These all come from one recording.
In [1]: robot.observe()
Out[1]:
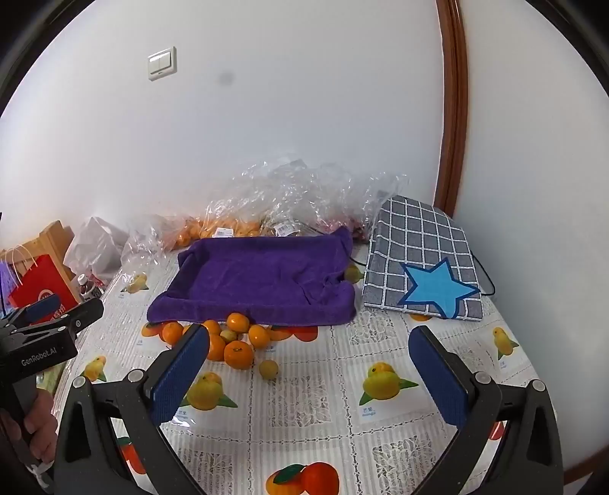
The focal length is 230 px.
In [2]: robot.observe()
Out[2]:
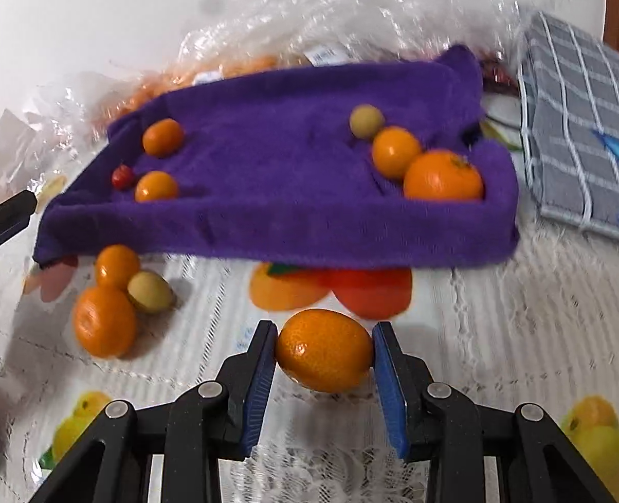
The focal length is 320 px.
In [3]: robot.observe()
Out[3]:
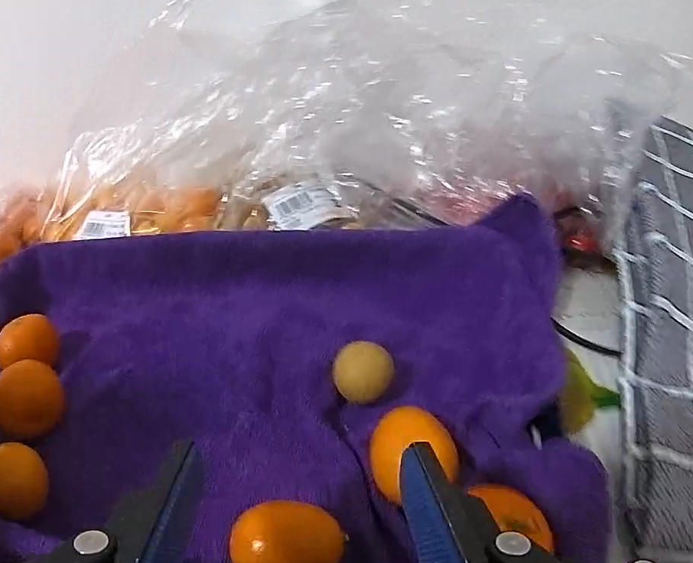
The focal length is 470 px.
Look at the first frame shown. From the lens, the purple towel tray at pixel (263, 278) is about 456 mm away.
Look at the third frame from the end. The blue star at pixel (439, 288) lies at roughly 388 mm from the camera.
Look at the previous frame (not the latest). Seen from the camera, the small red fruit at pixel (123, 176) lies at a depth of 243 mm.
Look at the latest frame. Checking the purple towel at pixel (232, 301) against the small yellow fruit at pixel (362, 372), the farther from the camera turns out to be the purple towel.
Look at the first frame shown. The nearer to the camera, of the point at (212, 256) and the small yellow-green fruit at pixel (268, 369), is the small yellow-green fruit at pixel (268, 369).
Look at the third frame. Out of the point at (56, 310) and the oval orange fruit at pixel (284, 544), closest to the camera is the oval orange fruit at pixel (284, 544).
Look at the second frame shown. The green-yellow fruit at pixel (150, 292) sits 155 mm from the camera.
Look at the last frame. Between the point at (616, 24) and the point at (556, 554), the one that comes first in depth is the point at (556, 554).
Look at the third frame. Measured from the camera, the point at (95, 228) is 329 mm away.
